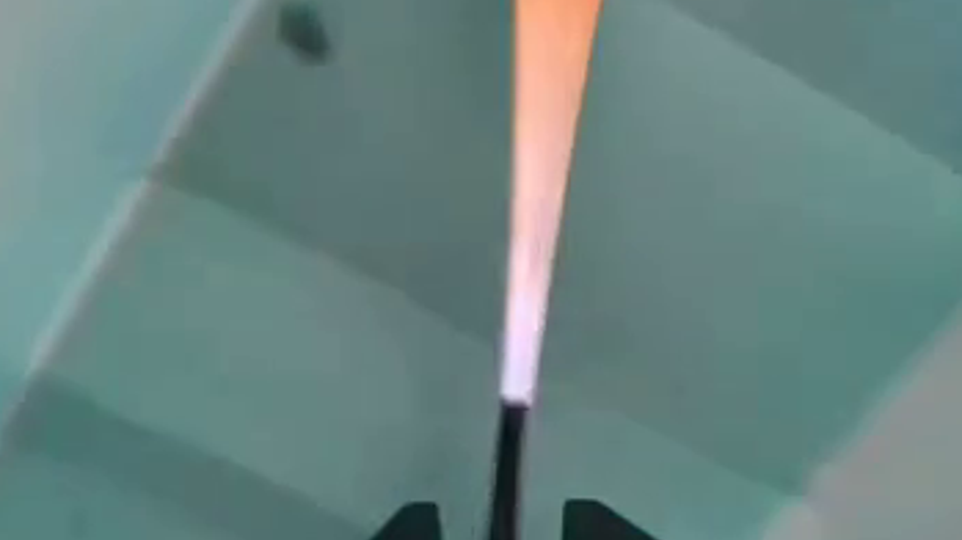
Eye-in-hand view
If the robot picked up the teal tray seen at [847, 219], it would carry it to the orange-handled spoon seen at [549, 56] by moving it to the left in the frame.
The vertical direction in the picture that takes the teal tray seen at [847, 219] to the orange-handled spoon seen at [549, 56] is up.
